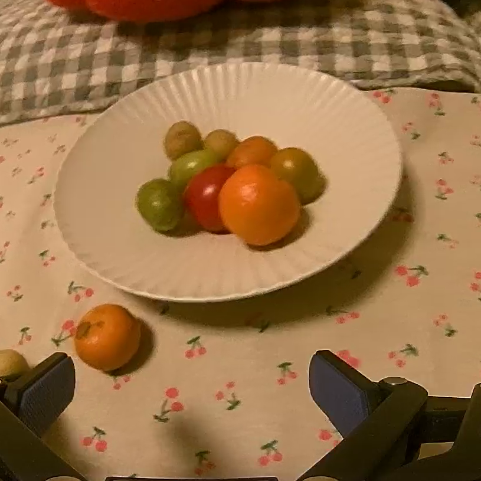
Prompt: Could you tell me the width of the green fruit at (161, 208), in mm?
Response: Best guess: 32 millimeters.

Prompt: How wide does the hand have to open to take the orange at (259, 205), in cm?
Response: Roughly 4.2 centimeters.

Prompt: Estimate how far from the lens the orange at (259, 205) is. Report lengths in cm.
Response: Around 21.6 centimeters.

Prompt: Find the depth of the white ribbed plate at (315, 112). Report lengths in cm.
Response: Its depth is about 28.9 centimeters.

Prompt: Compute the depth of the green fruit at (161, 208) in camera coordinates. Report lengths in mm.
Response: Looks like 251 millimeters.

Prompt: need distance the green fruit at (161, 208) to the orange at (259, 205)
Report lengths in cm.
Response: Around 6.2 centimeters.

